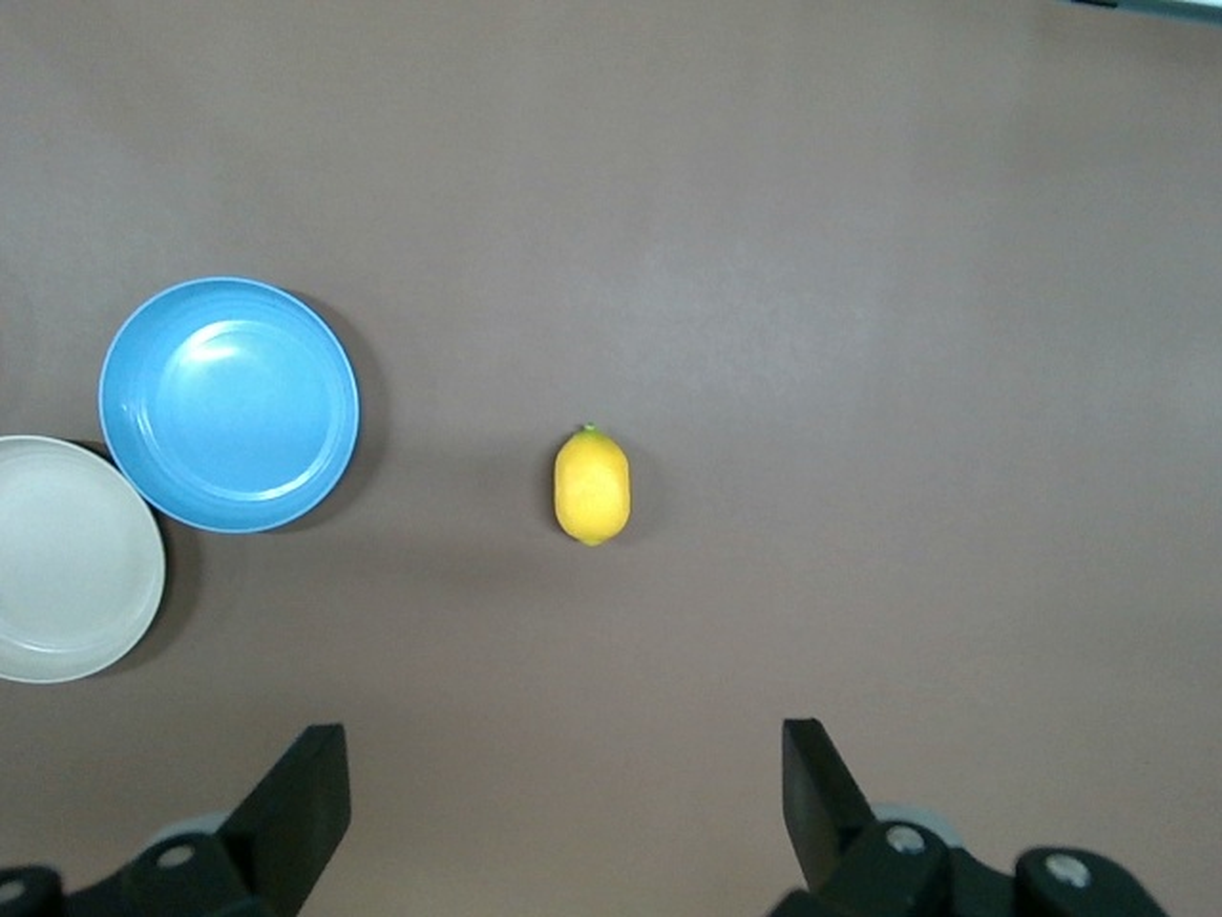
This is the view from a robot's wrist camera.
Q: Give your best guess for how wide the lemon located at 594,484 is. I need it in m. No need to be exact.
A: Maybe 0.06 m.
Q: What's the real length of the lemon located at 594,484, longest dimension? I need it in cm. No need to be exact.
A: Maybe 9 cm.
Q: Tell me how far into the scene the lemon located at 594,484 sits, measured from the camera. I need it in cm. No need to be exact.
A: Maybe 54 cm.
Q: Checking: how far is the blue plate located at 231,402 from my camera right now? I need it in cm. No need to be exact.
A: I'd estimate 58 cm.
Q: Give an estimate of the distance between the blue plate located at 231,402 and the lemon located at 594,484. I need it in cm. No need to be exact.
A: They're about 30 cm apart.
